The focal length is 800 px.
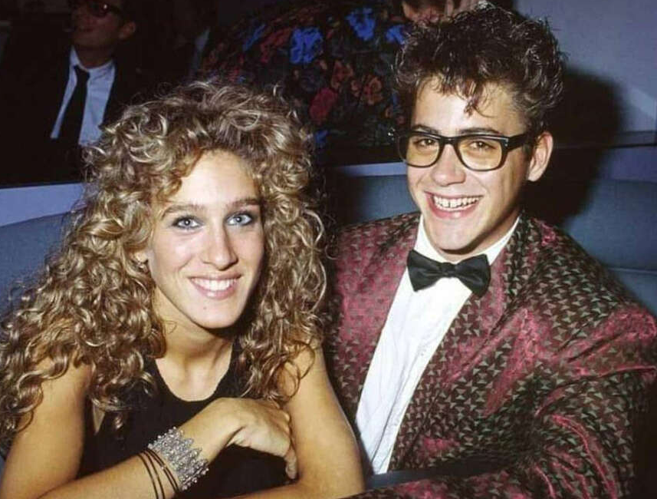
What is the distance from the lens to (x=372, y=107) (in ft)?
9.25

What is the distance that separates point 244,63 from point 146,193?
1591 mm

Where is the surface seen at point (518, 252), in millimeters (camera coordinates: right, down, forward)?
(440, 6, 1855)

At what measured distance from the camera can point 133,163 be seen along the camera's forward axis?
158 cm

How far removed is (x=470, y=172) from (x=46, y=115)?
2.40 m

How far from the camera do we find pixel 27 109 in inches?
139

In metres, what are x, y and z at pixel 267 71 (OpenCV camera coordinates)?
(-0.23, -0.66, 2.97)

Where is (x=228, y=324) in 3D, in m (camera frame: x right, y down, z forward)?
(-0.20, 0.15, 1.62)

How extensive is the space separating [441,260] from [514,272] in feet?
0.66

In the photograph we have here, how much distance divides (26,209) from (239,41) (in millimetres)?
1309

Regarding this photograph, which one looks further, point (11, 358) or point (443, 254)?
point (443, 254)

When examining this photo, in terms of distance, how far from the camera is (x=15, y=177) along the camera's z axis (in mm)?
2167

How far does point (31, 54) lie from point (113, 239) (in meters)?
2.30

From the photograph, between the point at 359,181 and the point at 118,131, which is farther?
the point at 359,181

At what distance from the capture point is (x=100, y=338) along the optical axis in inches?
62.3

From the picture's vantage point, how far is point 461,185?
1.78m

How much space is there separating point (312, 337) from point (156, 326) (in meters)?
0.37

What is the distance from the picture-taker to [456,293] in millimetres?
1932

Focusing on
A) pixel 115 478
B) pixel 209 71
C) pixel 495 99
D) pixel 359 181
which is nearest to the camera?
pixel 115 478

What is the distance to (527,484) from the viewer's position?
1404 millimetres

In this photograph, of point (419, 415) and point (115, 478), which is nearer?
point (115, 478)

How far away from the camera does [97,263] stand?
1.63 m

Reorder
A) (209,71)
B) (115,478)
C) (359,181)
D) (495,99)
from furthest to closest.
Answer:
(209,71) > (359,181) > (495,99) > (115,478)
